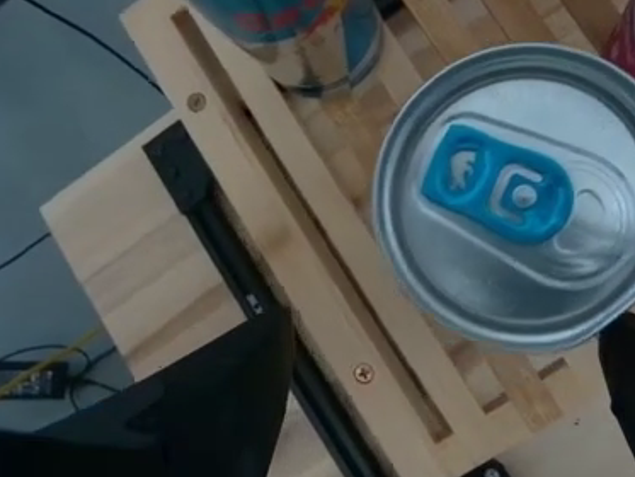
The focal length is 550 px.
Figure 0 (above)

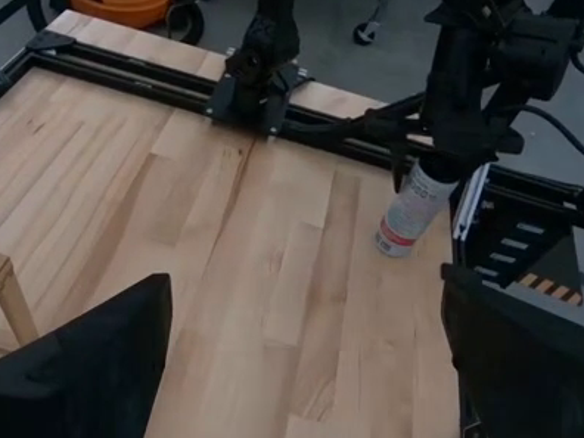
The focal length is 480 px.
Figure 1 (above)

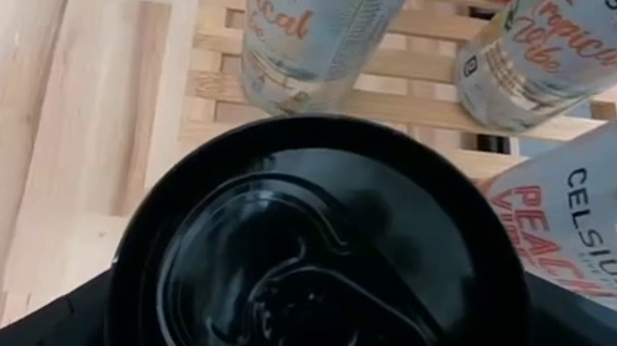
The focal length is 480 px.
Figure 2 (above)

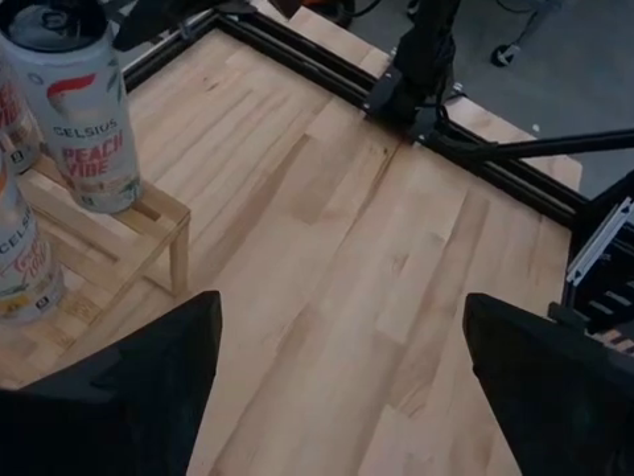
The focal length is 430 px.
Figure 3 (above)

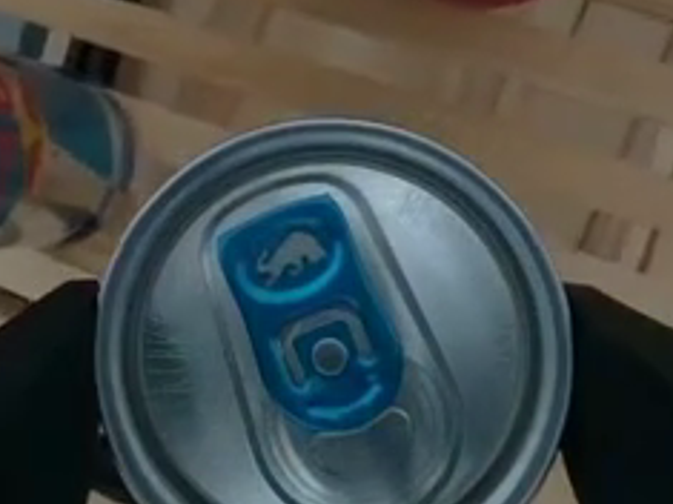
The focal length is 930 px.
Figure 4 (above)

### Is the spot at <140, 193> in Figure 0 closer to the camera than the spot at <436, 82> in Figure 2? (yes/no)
no

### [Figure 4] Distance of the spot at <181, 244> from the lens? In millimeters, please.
98 millimetres

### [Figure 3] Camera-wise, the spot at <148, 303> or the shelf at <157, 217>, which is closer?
the shelf at <157, 217>

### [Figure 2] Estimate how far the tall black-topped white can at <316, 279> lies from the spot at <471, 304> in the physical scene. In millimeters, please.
27 millimetres

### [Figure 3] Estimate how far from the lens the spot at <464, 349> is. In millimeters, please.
572 millimetres

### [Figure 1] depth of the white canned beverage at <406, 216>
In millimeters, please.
638 millimetres

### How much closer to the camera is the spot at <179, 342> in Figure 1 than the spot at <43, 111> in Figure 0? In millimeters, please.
984 millimetres

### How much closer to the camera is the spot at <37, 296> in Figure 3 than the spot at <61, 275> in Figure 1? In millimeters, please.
285 millimetres

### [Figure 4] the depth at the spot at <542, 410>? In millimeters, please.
98 millimetres

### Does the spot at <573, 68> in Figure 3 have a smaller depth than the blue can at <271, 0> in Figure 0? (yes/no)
no

